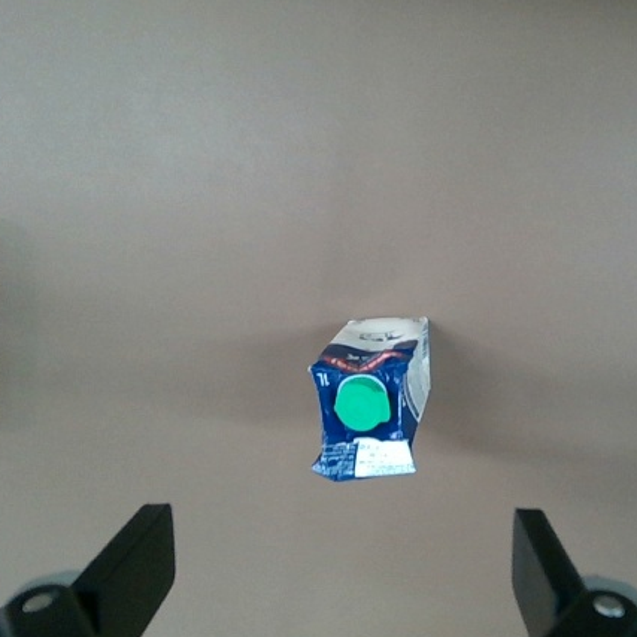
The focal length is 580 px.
1. Estimate how far from the lens the green cap is.
The distance between the lens and the green cap is 351 millimeters.
2. need width of the green cap
The estimated width of the green cap is 33 millimeters.
